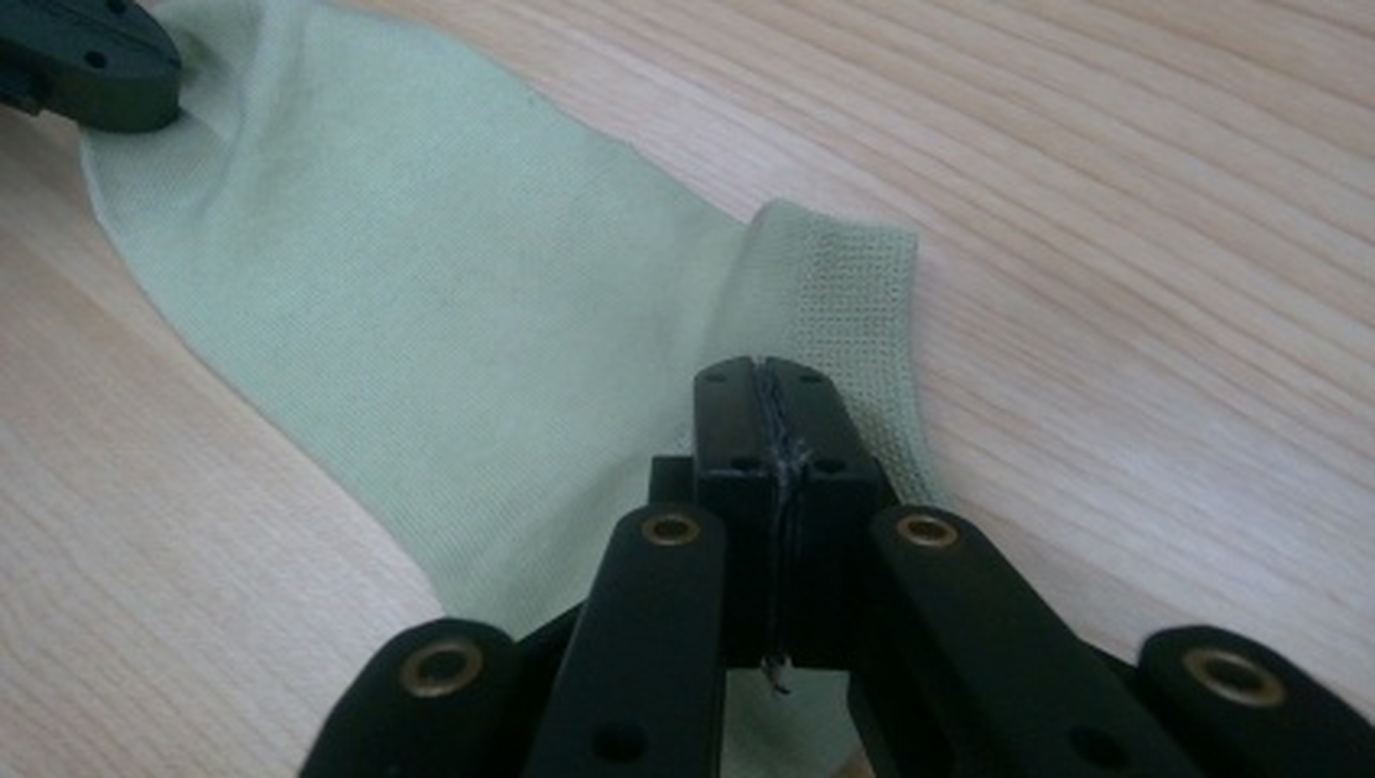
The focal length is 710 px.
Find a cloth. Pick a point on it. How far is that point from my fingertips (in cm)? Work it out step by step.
Where the fingertips would meet: at (742, 429), depth ≈ 11.2 cm
Cloth: at (452, 283), depth ≈ 12.7 cm
Forward = object depth - fingertip depth = 12.7 - 11.2 = 1.5 cm
Right of the fingertips ≈ -5.1 cm
Down from the fingertips ≈ -2.5 cm
Total distance = sqrt(forward^2 + right^2 + down^2) = sqrt(1.5^2 + (-5.1)^2 + (-2.5)^2) = 5.9 cm
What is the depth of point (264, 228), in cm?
13.5
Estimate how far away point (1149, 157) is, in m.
0.126
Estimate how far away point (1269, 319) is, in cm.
11.4
